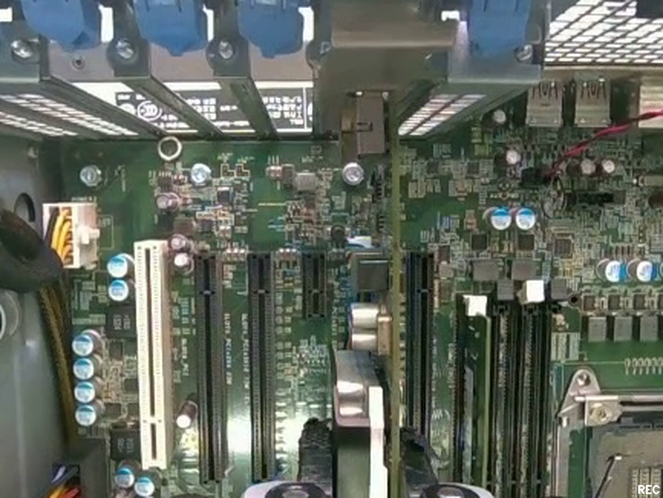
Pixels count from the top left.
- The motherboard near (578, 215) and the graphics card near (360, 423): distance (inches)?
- 5.7 inches.
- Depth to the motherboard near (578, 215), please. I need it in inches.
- 9.3 inches.
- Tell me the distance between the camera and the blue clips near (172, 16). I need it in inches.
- 4.3 inches.
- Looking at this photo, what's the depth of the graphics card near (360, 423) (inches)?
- 5.4 inches.
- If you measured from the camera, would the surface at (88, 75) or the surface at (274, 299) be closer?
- The surface at (88, 75).
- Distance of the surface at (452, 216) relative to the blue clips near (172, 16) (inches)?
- 5.9 inches.
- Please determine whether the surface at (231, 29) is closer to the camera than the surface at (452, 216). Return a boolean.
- True
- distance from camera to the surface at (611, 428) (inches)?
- 9.5 inches.
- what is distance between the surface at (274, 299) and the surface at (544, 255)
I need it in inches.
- 4.2 inches.
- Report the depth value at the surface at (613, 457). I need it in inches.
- 9.4 inches.
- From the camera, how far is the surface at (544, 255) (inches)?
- 9.3 inches.
